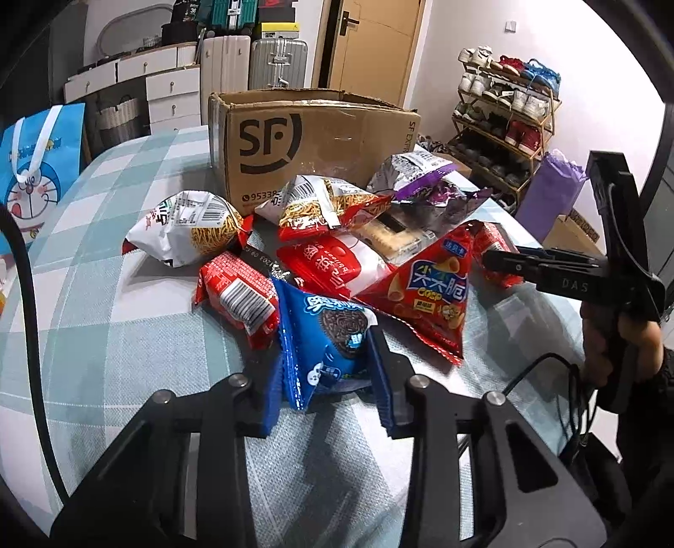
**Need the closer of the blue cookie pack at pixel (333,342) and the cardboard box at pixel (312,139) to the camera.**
the blue cookie pack

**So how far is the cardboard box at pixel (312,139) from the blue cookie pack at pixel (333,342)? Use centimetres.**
16.7 centimetres

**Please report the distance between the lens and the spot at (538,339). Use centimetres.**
17.2 centimetres

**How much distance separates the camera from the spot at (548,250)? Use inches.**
7.6 inches

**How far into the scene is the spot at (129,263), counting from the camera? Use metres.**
0.172 metres

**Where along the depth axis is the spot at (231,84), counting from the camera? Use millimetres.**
1184 millimetres

